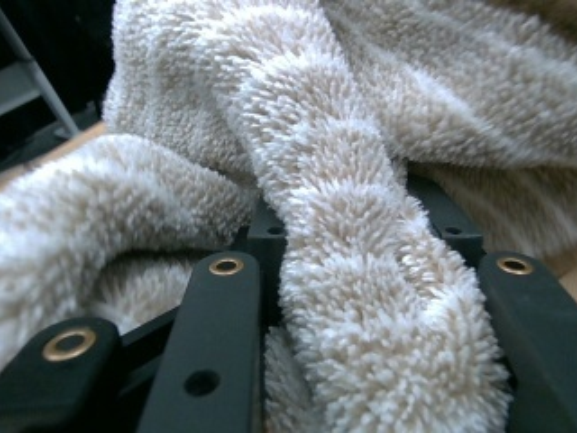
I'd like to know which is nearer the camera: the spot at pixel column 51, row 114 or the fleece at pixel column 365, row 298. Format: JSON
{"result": "fleece at pixel column 365, row 298"}
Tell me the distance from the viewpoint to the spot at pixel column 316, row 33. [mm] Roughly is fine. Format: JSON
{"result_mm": 90}
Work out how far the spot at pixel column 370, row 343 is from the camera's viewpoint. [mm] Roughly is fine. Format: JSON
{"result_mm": 64}
